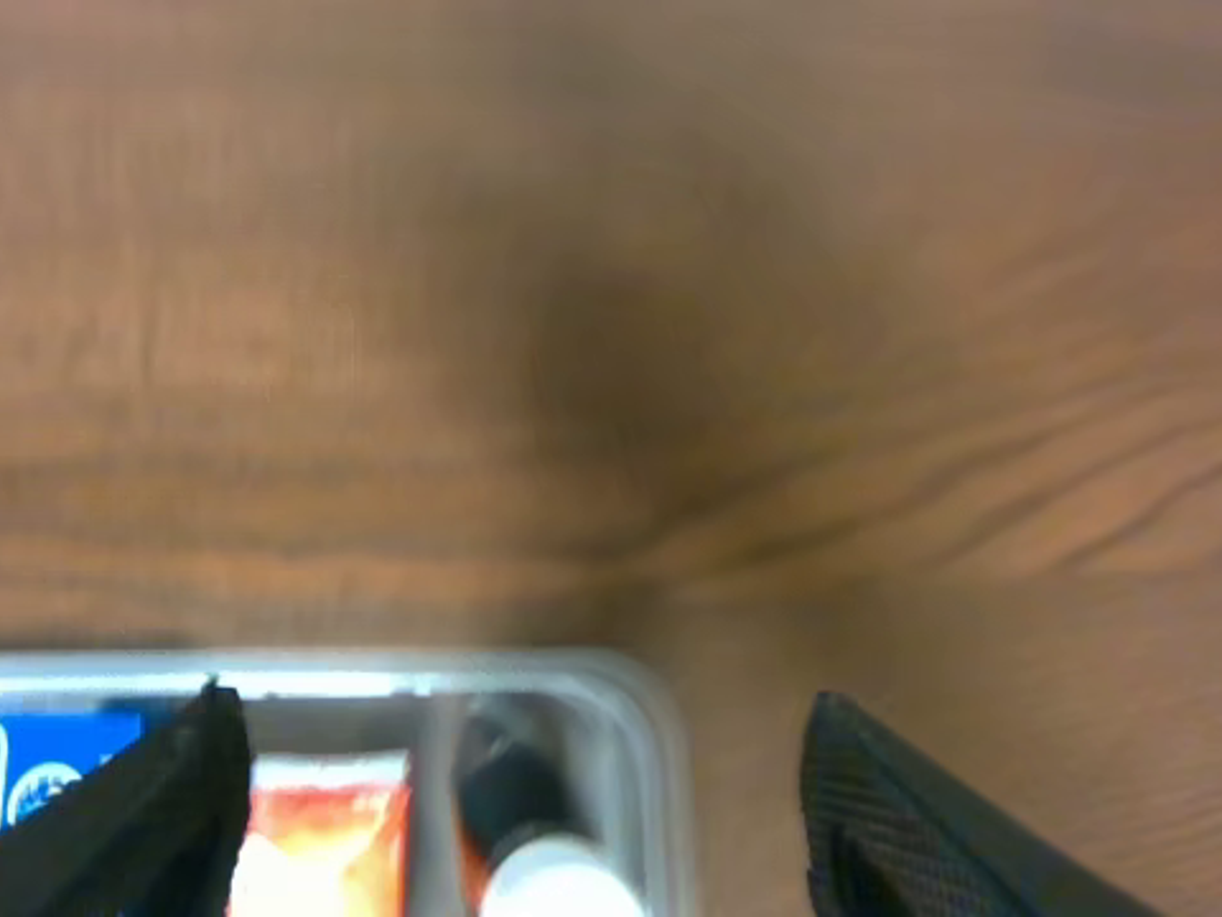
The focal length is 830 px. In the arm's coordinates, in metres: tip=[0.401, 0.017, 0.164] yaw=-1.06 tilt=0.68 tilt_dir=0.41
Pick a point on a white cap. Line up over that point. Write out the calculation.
White cap: at (551, 880)
Where the gripper would land: (483, 697)
Offset right in the picture: about 0.011 m
Offset up in the picture: about -0.028 m
Picture right, in the arm's axes = (cos(yaw), sin(yaw)) = (cos(-1.06), sin(-1.06)) = (0.489, -0.872)
Picture up, in the arm's axes = (-sin(yaw), cos(yaw)) = (0.872, 0.489)
Move = offset right * picture right + offset up * picture up = 0.011 * (0.489, -0.872) + (-0.028) * (0.872, 0.489) = (-0.019, -0.023) m
New position = tip + move = (0.401, 0.017) + (-0.019, -0.023) = (0.382, -0.006) m
Length of the move = sqrt((-0.019)^2 + (-0.023)^2) = 0.030 m
Already lined up (within 0.02 m)? 0.030 >= 0.02, so no
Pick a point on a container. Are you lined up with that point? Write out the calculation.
Container: at (332, 701)
Where the gripper would land: (483, 697)
Offset right in the picture: about -0.047 m
Offset up in the picture: about -0.002 m
Picture right, in the arm's axes = (cos(yaw), sin(yaw)) = (cos(-1.06), sin(-1.06)) = (0.489, -0.872)
Picture up, in the arm's axes = (-sin(yaw), cos(yaw)) = (0.872, 0.489)
Move = offset right * picture right + offset up * picture up = -0.047 * (0.489, -0.872) + (-0.002) * (0.872, 0.489) = (-0.025, 0.040) m
New position = tip + move = (0.401, 0.017) + (-0.025, 0.040) = (0.376, 0.057) m
Length of the move = sqrt((-0.025)^2 + 0.040^2) = 0.047 m
Lined up (within 0.02 m)? 0.047 >= 0.02, so no
